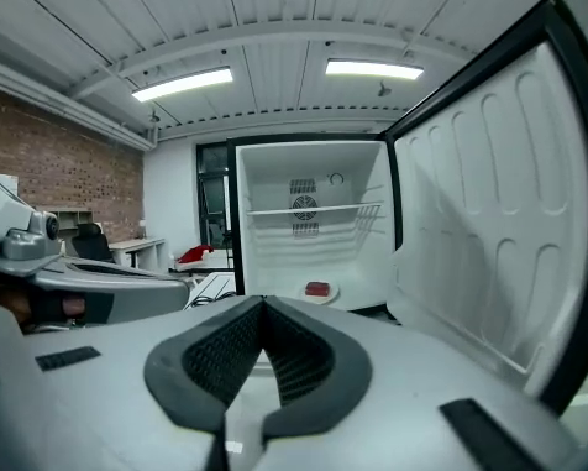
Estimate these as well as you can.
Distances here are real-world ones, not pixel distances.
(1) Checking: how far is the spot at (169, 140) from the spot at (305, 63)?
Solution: roughly 9.7 feet
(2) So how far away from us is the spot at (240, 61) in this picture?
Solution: roughly 5.0 feet
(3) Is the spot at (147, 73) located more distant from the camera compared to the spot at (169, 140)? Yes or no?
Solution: no
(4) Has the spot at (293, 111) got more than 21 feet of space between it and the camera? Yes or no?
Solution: no
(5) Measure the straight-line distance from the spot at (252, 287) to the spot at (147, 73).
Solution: roughly 8.9 feet
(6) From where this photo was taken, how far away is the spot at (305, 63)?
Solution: roughly 5.7 feet
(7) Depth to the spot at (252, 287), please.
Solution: roughly 1.5 feet
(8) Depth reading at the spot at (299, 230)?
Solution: roughly 2.1 feet
